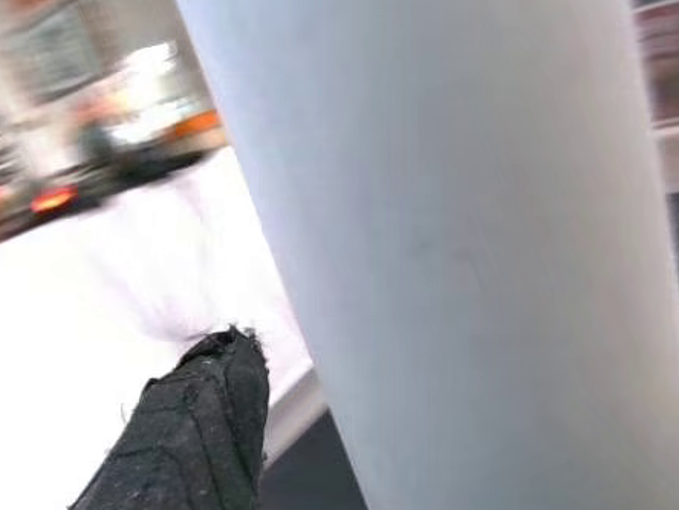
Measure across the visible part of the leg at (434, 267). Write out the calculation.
True size ≈ 3.9 cm
Edges: (287, 296), (670, 222)
Size in pixels = √((670 - 287)² + (296 - 222)²) = 390 px
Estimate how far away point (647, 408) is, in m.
0.060
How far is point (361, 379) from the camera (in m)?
0.063
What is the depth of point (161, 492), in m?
0.065
